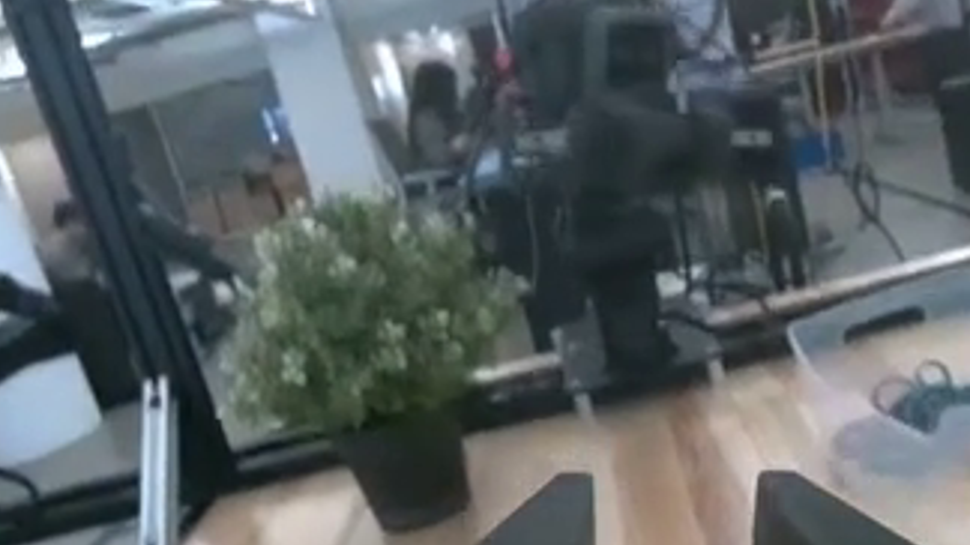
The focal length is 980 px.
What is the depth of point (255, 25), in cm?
443.5
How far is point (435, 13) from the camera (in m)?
4.53
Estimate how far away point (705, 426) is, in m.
0.68
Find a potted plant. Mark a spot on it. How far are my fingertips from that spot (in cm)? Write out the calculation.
Where the fingertips would meet: at (680, 507), depth ≈ 10.9 cm
Potted plant: at (372, 321), depth ≈ 55.0 cm
Forward = object depth - fingertip depth = 55.0 - 10.9 = 44.1 cm
Right of the fingertips ≈ -13.0 cm
Down from the fingertips ≈ -2.9 cm
Straight-line distance = √(forward² + right² + down²) = √(44.1² + (-13.0)² + (-2.9)²) = 46.1 cm
